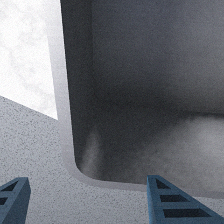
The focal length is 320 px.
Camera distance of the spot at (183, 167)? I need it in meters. Approximately 0.184 meters.
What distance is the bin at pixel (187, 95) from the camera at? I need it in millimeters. It's about 216 millimeters away.
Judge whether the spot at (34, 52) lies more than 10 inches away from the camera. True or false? false
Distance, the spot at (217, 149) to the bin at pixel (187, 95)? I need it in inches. roughly 1.7 inches
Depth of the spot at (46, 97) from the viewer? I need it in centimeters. Depth: 23.4 centimeters.
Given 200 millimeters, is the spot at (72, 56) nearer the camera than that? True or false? true
